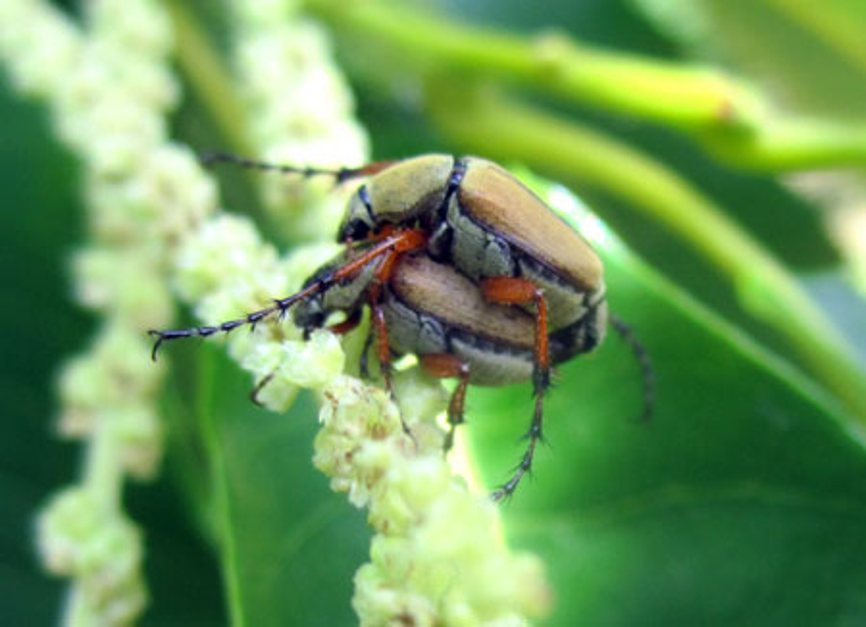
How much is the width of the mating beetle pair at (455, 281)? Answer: 0.009 m
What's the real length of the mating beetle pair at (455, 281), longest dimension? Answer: 0.016 m
